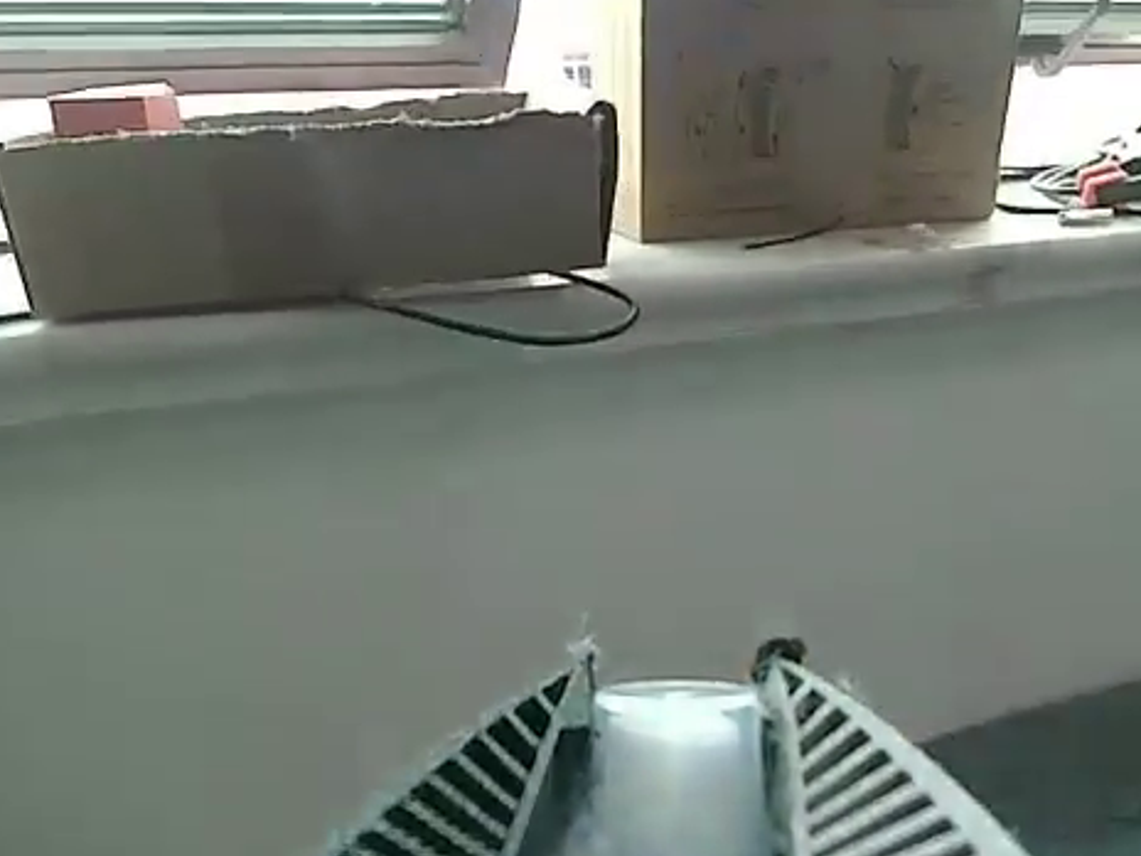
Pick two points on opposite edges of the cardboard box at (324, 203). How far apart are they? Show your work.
Real size ≈ 18.1 cm
Edge pixels: (11, 231), (612, 178)
Apparent size = √((612 − 11)² + (231 − 178)²) = 603 px
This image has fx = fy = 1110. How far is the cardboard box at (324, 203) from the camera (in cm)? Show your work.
Distance from the camera = focal length × real size / apparent size = 1110 × 18.1 / 603 = 33.3 cm
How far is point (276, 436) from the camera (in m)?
0.402
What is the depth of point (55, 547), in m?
0.383
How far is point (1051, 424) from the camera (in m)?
0.556
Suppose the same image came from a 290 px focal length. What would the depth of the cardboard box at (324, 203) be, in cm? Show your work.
Distance from the camera = focal length × real size / apparent size = 290 × 18.1 / 603 = 8.7 cm
